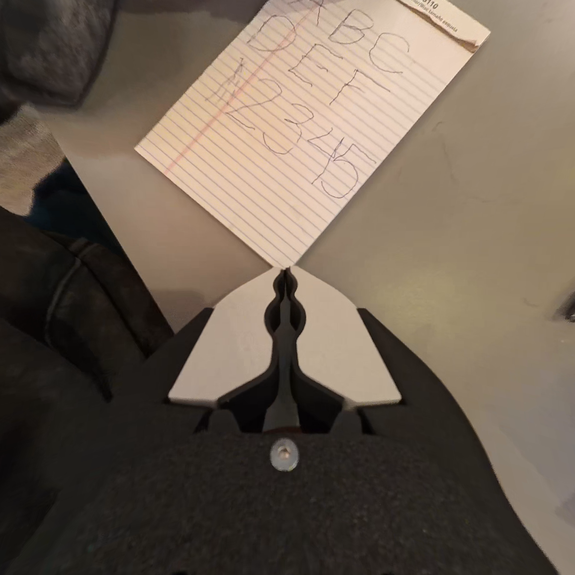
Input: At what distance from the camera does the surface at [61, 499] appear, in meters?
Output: 0.047 meters
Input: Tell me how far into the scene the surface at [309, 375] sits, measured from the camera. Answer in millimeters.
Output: 69 millimeters
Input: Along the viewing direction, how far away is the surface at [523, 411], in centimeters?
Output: 14.1 centimeters
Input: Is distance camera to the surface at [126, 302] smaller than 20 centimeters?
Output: no
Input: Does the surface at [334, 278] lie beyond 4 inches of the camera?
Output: yes
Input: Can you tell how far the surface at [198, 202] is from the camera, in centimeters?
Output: 15.7 centimeters
